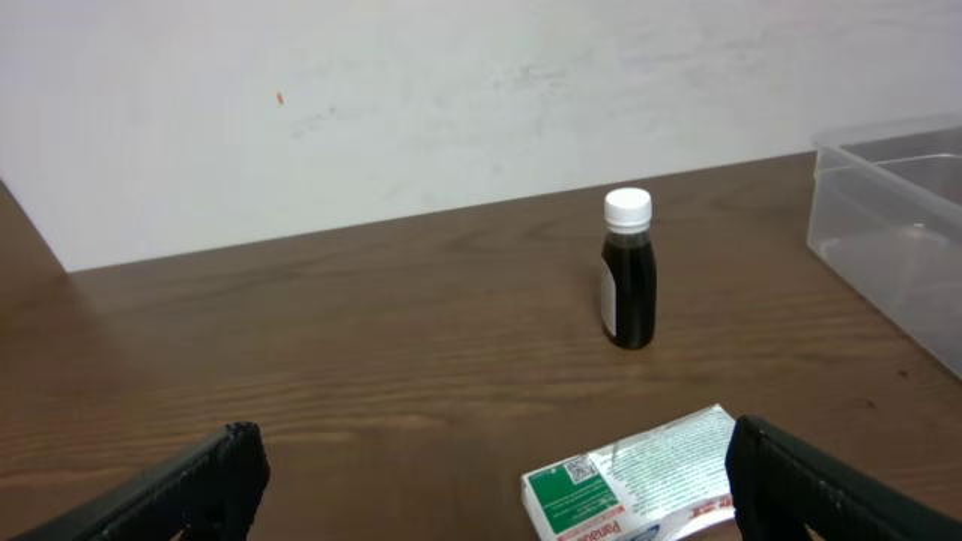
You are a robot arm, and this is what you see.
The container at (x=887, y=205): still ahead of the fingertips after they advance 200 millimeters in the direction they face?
yes
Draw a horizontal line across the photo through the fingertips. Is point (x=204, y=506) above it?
no
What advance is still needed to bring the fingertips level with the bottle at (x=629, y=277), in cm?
22.4 centimeters
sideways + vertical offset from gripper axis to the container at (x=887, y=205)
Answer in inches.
right 10.8 inches / down 1.2 inches
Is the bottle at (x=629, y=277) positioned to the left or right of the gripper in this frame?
right
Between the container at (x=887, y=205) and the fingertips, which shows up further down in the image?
the fingertips
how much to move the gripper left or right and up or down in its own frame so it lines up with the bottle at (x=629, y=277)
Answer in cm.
right 9.8 centimeters / down 7.6 centimeters
